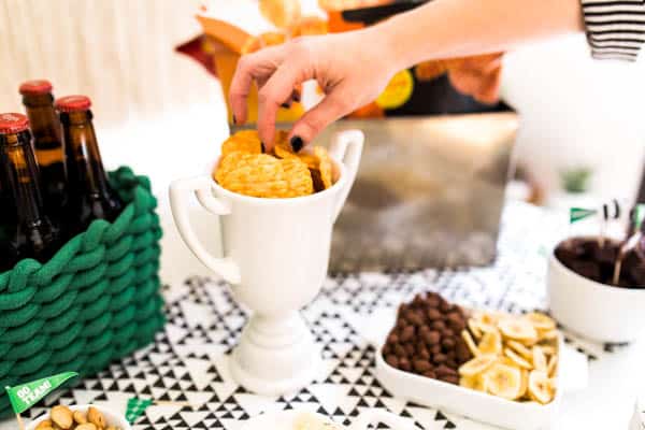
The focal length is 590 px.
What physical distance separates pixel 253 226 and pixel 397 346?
0.74 feet

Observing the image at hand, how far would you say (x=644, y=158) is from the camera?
1313 millimetres

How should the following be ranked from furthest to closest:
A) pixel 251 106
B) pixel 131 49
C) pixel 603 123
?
pixel 603 123, pixel 131 49, pixel 251 106

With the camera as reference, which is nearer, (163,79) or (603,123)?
(163,79)

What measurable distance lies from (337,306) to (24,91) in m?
0.47

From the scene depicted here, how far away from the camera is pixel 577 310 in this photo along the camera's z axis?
741mm

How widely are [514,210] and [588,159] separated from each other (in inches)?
18.7

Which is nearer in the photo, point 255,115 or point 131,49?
point 255,115

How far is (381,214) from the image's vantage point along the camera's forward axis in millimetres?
873

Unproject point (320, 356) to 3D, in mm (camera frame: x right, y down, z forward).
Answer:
(-2, 173, 721)

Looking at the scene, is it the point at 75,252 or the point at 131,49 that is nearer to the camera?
the point at 75,252

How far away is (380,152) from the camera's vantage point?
834mm

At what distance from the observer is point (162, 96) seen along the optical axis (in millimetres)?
1135

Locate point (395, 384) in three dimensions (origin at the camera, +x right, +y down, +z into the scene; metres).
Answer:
(0.08, 0.19, 0.65)

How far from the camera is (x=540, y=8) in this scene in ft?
2.15

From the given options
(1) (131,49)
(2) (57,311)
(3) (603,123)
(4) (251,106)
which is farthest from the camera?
(3) (603,123)

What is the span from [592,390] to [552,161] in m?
0.96

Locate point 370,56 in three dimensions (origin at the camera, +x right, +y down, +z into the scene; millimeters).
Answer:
(53, -176, 651)

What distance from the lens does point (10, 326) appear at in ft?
1.83

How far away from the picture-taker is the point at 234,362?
0.70m

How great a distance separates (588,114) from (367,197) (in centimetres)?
77

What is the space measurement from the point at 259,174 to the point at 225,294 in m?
0.33

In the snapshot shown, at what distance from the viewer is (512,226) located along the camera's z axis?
1042 mm
